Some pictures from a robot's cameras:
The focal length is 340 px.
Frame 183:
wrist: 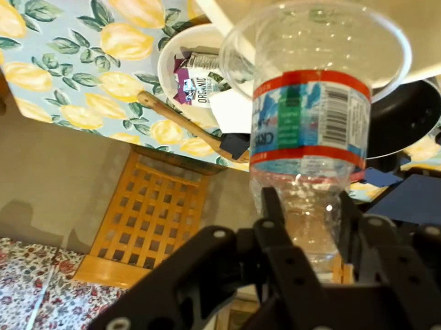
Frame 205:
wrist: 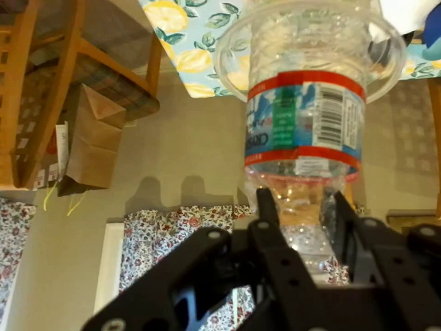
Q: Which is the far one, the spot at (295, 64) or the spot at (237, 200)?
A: the spot at (237, 200)
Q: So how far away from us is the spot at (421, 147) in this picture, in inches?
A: 61.4 inches
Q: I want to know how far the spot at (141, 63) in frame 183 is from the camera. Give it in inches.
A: 22.0 inches
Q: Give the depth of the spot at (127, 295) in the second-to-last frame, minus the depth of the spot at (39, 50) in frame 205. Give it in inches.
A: -47.3 inches
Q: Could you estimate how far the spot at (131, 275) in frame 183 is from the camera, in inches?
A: 50.7 inches
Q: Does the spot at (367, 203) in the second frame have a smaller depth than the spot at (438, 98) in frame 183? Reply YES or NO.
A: NO
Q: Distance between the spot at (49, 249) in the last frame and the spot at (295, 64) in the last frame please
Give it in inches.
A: 70.5 inches
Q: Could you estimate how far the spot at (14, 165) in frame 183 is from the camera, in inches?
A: 59.1 inches
